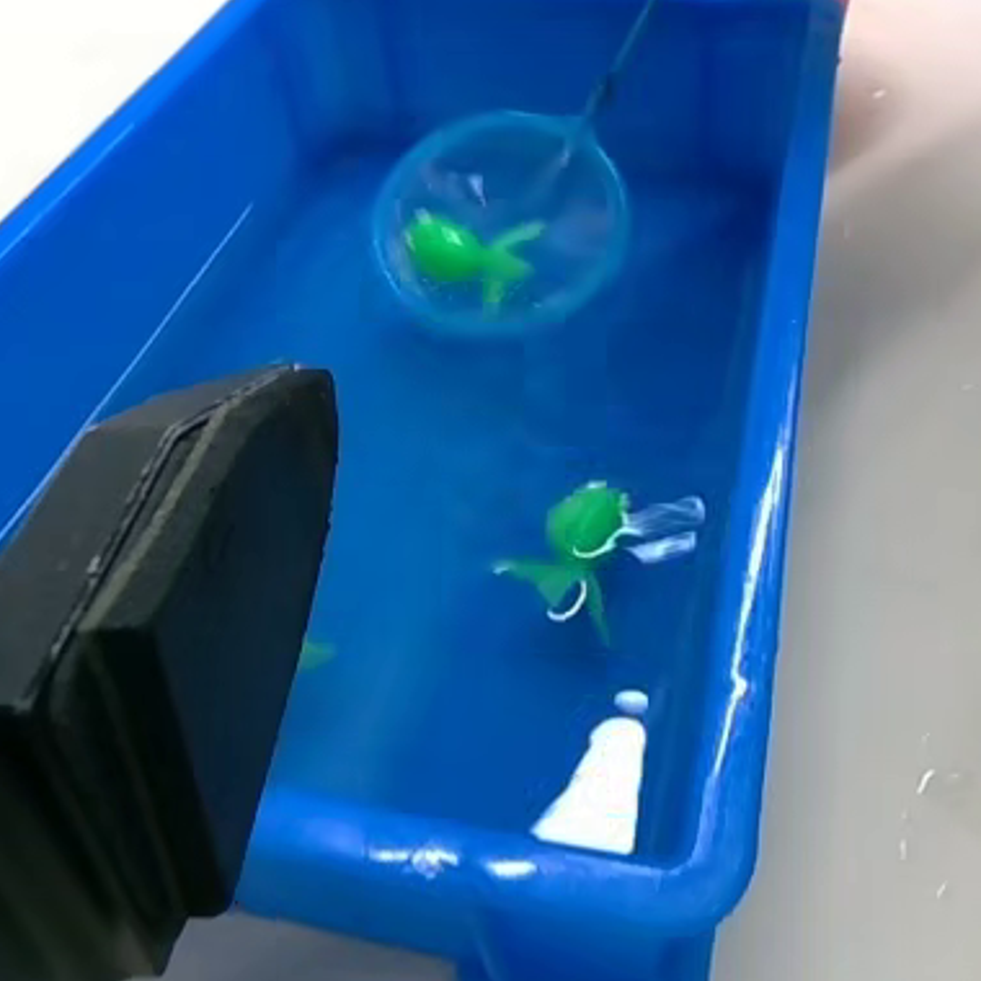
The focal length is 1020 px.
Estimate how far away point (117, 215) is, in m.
0.270
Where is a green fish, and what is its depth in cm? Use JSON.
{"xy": [447, 251], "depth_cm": 30.7}
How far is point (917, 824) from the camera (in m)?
0.220
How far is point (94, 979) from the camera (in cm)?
6.4
